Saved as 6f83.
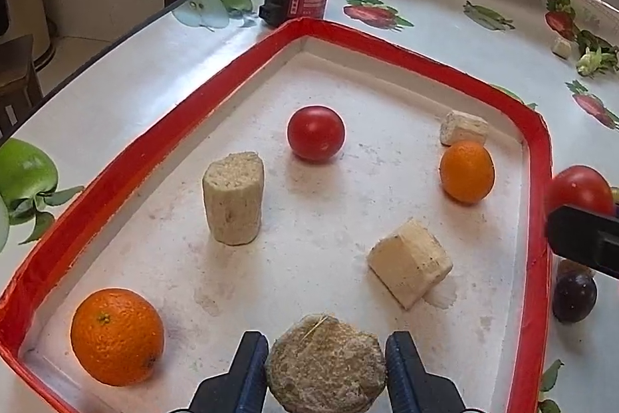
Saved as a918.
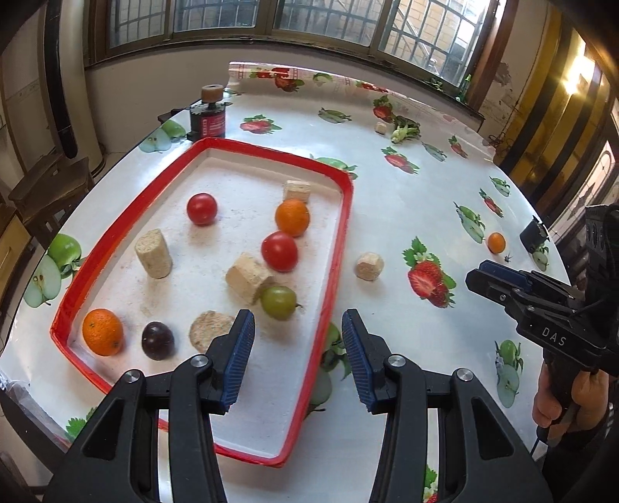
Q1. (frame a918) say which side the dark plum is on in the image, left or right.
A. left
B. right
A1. A

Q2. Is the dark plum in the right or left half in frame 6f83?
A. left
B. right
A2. B

